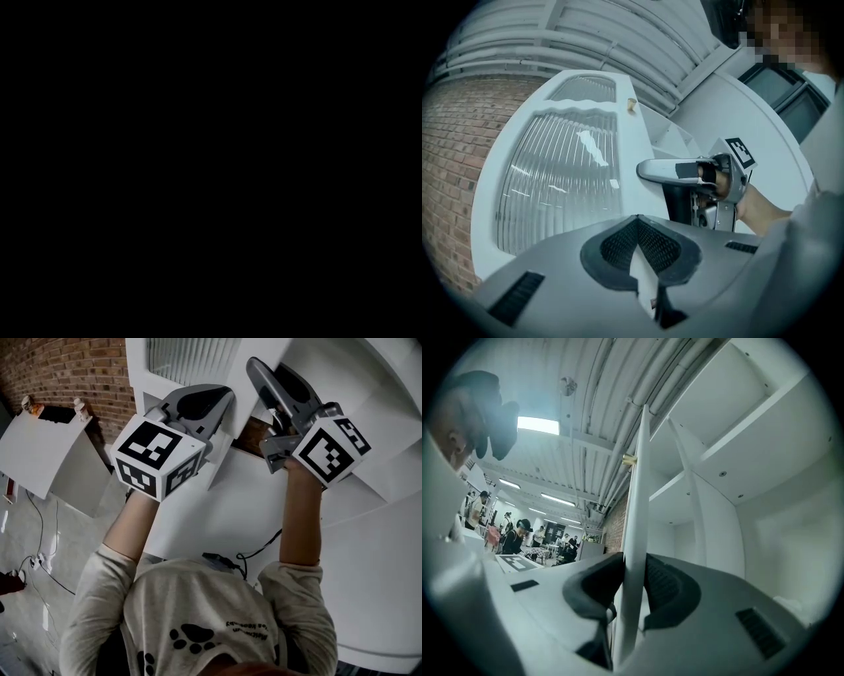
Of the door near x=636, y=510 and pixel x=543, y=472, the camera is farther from pixel x=543, y=472.
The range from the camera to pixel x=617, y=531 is 5.6 feet.
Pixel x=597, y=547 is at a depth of 6.7 feet.
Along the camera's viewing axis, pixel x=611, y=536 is 6.8 feet out.
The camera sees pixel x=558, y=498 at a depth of 9.0 feet.
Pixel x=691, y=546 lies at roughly 1.1 feet from the camera.
